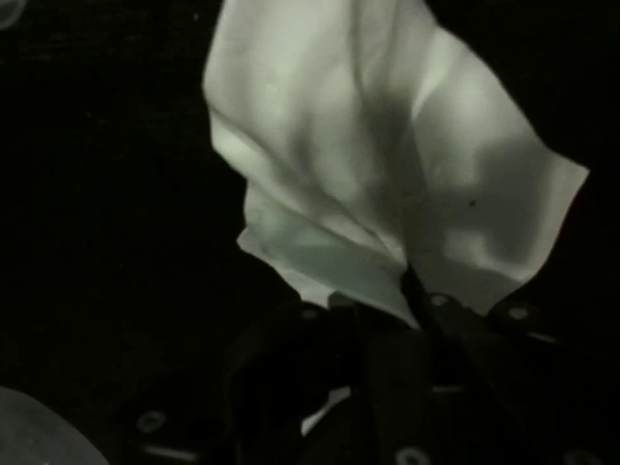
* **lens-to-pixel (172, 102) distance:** 0.158 m
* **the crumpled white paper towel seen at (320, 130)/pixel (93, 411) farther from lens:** pixel (93, 411)
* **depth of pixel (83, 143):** 0.165 m
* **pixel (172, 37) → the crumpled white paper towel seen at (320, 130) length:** 0.055 m
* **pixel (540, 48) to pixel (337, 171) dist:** 0.075 m
